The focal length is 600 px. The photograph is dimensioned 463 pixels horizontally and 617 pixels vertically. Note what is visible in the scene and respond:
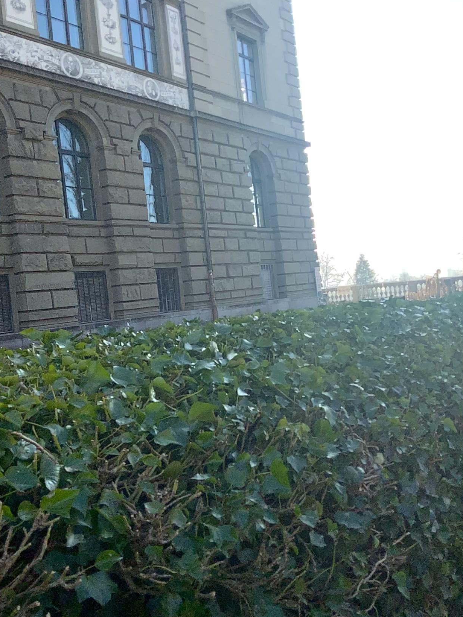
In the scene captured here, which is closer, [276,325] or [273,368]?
[273,368]

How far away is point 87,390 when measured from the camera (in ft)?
3.76

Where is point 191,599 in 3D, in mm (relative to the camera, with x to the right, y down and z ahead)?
(-65, 478, 1000)

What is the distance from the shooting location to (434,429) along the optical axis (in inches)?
75.0

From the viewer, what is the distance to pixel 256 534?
1.13 m

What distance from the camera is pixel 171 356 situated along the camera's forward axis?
1477 millimetres

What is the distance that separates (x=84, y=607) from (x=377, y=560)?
2.46 ft

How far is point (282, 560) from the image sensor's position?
3.78ft

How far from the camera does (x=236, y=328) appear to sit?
2.05 meters

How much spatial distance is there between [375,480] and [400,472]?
159mm

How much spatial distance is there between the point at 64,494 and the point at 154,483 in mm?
202

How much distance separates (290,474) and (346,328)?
120 cm

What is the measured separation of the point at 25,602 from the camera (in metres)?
0.83

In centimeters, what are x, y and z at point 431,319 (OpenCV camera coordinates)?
(101, 6, 299)

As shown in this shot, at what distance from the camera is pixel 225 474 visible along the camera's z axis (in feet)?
3.71

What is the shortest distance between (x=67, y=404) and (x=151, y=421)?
17cm

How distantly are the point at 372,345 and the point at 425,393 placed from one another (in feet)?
1.01

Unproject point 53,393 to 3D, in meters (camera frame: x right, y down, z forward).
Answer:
(-0.32, 0.15, 1.08)

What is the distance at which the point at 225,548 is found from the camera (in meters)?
1.02
